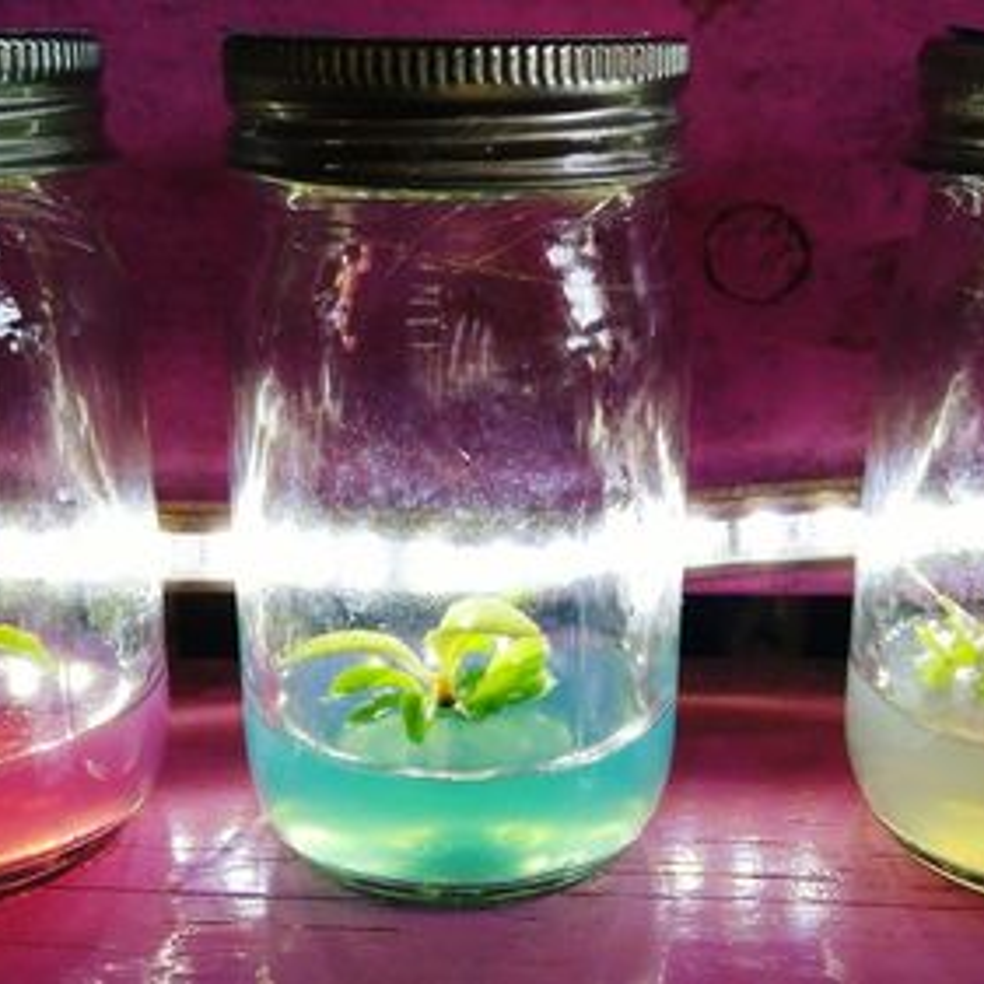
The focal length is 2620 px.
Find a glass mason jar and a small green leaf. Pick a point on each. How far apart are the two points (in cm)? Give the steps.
Glass mason jar: at (456, 456), depth ≈ 45.9 cm
Small green leaf: at (358, 649), depth ≈ 44.3 cm
Gap across the image ≈ 3.6 cm
Depth gap = 45.9 − 44.3 = 1.6 cm
Total distance = √(gap across the image² + depth gap²) = √(3.6² + 1.6²) = 3.9 cm
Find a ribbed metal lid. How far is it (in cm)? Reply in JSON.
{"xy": [453, 110], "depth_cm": 38.1}
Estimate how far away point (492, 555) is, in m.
0.466
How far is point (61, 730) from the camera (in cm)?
43.6
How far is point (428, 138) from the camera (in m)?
0.382
